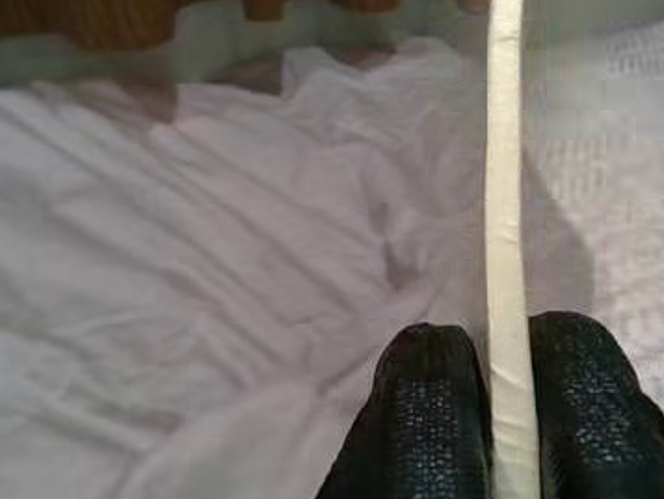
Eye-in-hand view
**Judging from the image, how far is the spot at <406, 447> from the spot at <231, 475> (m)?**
0.294 metres

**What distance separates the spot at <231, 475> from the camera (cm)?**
34.3 centimetres

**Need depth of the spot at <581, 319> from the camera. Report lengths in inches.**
3.2 inches

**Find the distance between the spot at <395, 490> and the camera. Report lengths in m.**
0.063 metres

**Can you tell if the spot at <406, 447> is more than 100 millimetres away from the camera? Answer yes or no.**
no

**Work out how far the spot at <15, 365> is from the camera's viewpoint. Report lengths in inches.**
21.8 inches

